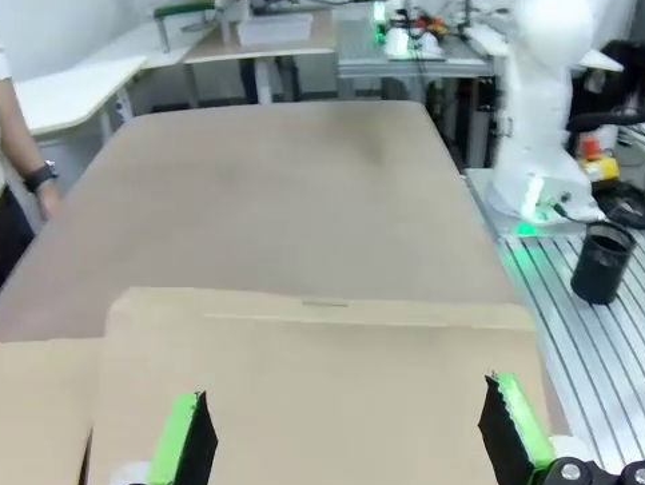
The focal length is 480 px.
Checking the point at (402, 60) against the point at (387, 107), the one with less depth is the point at (387, 107).
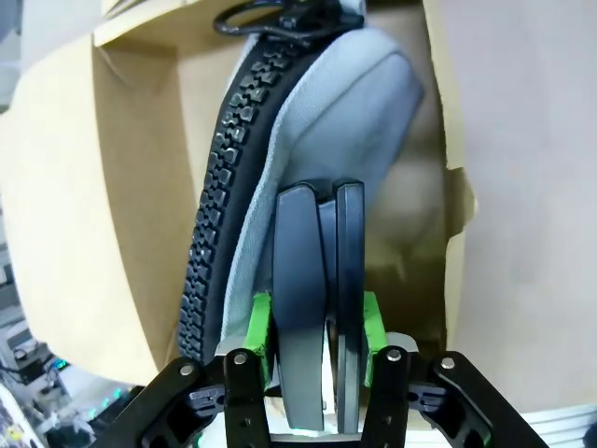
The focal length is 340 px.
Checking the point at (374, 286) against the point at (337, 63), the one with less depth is the point at (337, 63).
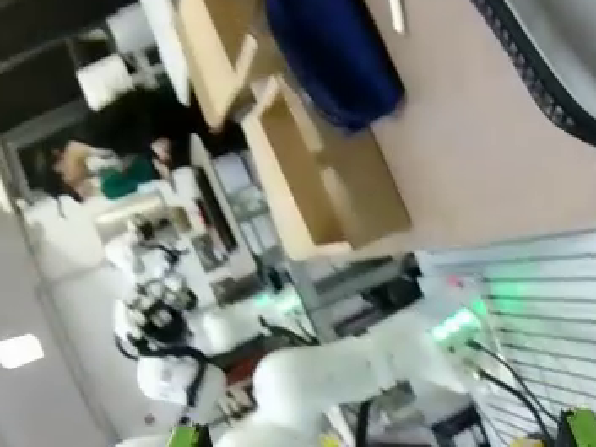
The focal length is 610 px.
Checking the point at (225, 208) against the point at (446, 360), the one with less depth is the point at (446, 360).
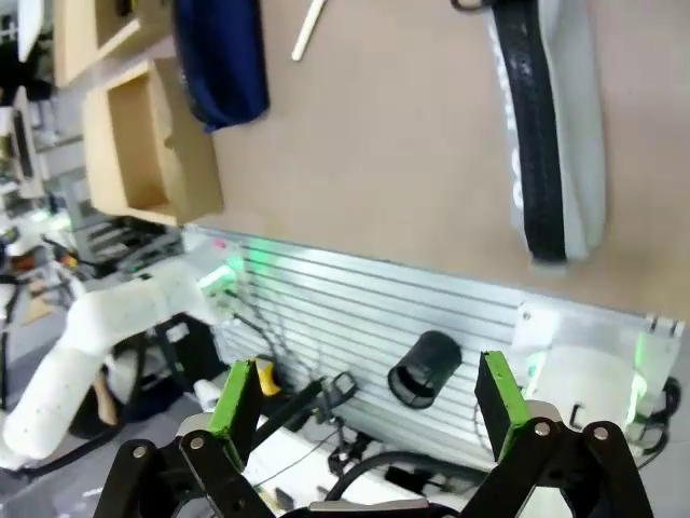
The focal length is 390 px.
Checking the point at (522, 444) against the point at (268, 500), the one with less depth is the point at (522, 444).
